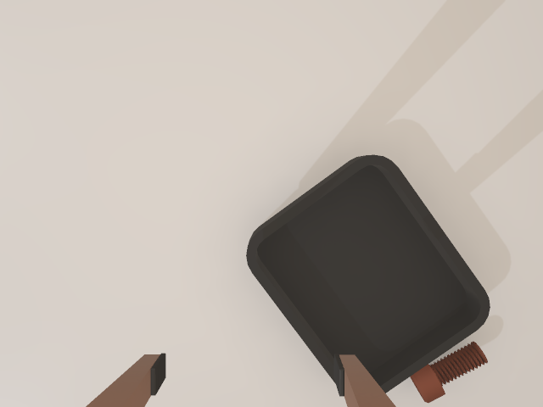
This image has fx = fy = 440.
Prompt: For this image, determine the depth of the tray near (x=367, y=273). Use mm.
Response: 224 mm

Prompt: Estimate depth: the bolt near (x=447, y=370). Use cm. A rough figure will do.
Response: 22 cm

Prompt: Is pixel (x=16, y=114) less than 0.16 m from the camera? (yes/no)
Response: no

